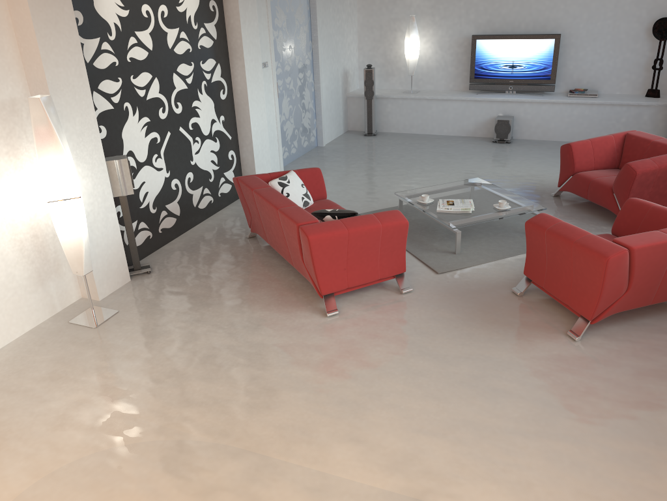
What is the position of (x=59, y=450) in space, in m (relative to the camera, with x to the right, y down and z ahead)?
(-1.59, 1.16, 3.36)

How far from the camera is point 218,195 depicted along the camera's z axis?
22.5ft

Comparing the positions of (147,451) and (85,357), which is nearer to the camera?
(147,451)

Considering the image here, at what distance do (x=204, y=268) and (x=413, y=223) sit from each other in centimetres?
229

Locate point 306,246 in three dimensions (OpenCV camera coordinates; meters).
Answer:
(-0.21, -0.03, 4.44)

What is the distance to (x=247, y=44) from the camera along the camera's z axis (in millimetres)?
6673

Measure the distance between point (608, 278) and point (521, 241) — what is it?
1.87 m

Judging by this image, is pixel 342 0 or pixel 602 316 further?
pixel 342 0

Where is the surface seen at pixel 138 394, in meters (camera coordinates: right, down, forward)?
(-1.29, 0.95, 3.81)

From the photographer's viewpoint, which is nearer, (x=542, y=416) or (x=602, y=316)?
(x=542, y=416)

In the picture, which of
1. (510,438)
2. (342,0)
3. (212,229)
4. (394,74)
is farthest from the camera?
(394,74)

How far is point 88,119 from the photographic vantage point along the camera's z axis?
4.64 m

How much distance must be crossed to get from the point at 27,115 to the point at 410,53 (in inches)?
270

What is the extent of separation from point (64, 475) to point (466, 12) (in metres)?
8.94

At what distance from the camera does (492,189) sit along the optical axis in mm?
6326

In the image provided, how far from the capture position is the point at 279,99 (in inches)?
320

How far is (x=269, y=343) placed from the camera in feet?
14.1

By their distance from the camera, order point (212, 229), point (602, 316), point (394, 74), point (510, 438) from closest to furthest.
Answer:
point (510, 438) → point (602, 316) → point (212, 229) → point (394, 74)

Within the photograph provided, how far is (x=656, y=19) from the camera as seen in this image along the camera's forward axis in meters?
8.55

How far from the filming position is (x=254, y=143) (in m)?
7.08

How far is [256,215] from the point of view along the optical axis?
5503mm

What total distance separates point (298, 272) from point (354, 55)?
6.20 m

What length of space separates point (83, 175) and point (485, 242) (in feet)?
12.2
